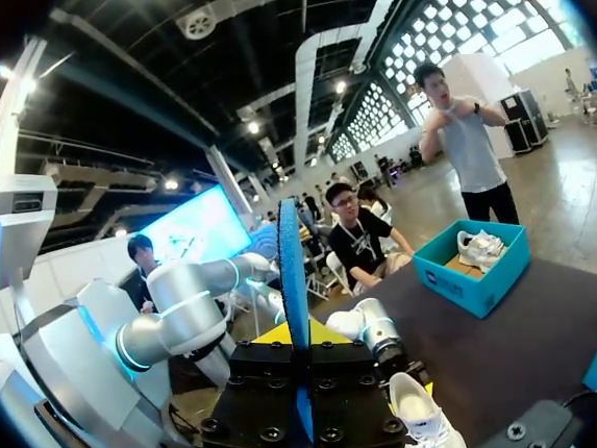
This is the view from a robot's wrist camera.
- If I'm looking through this camera, how far away is pixel (237, 172)? No need to be exact. Tell me briefly.
- Estimated at 7.4 meters.
- How far off is pixel (351, 160) from the shoe near (419, 411)? No need to be exact. Answer in a sentence.
- The distance is about 7.7 meters.
- Which one is deeper in the image, the shoe near (419, 411) or pixel (351, 160)? Answer in a sentence.
- It would be pixel (351, 160).
- Camera distance of pixel (256, 174)? No need to be exact. Tell me briefly.
- Around 7.6 meters.
- What's the distance between pixel (237, 172) and pixel (345, 152)? No need to be exact. Tell me briefly.
- Roughly 4.0 meters.
- depth of pixel (436, 193)
No need to be exact. Tell me briefly.
- Close to 4.2 meters.
